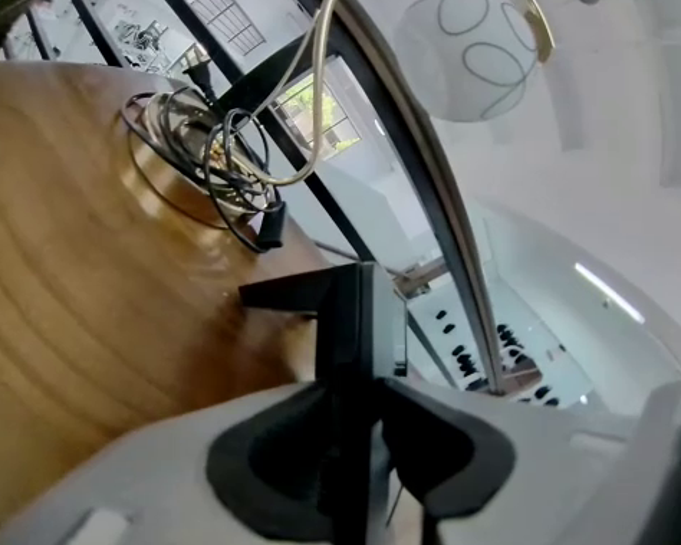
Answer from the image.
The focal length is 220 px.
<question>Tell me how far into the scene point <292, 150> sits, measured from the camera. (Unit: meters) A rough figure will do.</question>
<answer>about 0.35 meters</answer>
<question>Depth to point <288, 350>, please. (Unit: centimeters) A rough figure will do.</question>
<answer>about 17 centimeters</answer>
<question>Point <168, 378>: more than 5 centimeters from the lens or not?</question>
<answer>yes</answer>
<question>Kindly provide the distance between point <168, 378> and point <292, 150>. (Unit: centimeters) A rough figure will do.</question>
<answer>about 38 centimeters</answer>
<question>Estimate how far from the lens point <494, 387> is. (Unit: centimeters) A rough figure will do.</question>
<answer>about 98 centimeters</answer>
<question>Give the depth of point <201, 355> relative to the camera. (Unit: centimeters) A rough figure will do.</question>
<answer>about 10 centimeters</answer>
